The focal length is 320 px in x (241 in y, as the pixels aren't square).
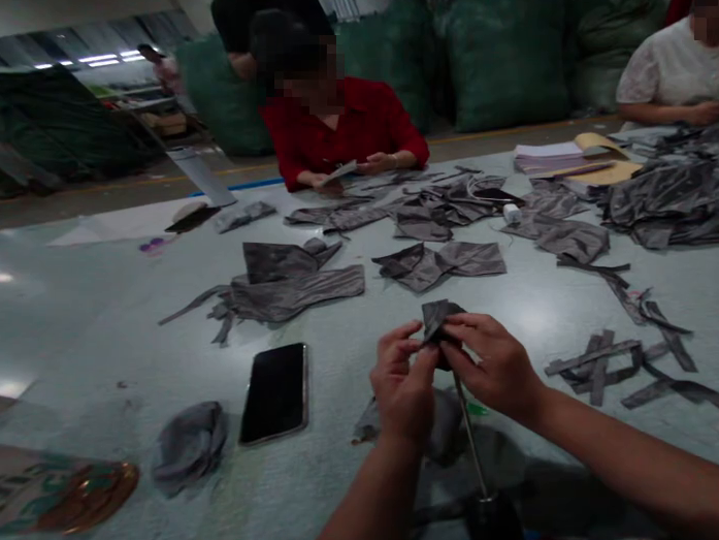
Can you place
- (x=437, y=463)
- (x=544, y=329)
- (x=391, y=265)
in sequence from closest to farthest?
(x=437, y=463) → (x=544, y=329) → (x=391, y=265)

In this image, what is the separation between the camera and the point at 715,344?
0.30 m

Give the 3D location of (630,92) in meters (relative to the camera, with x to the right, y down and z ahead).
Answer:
(0.975, -0.877, 0.920)

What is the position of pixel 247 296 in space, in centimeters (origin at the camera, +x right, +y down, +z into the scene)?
(-18.4, 6.1, 63.3)

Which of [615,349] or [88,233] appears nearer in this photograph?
[615,349]

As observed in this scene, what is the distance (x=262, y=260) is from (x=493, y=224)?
1.623 ft

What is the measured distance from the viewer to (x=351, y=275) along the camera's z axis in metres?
0.67

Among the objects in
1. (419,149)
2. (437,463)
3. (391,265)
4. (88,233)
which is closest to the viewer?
(437,463)

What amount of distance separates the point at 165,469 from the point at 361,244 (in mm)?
538

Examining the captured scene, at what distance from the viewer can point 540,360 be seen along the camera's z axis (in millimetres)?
380

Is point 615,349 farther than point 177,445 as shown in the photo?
No

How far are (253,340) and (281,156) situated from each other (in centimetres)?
83.8

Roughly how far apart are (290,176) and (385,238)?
551 mm

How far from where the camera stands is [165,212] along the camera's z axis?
1305 mm

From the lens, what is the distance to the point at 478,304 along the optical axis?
1.624ft

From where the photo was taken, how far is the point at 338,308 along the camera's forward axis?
0.60 m

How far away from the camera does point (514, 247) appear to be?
0.59 metres

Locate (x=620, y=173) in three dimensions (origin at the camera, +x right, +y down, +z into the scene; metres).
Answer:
(0.677, -0.340, 0.676)

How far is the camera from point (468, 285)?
1.767ft

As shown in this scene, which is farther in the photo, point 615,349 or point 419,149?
point 419,149

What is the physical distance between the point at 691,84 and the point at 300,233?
1.44m

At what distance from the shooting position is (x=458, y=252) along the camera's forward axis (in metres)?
0.61

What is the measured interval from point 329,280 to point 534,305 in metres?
0.40
